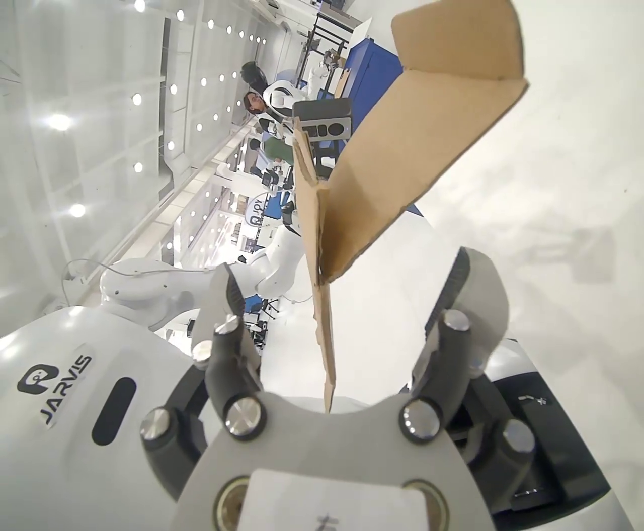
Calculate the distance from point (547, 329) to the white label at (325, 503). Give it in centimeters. Best guess: 33.6 centimeters.
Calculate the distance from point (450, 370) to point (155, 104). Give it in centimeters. Best guess: 606.1 centimeters.
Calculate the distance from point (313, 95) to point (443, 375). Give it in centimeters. Best guess: 234.6 centimeters.
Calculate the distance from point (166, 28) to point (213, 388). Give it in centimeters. Best guess: 644.4 centimeters.
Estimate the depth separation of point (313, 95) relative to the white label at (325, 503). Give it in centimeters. About 192.5 centimeters.
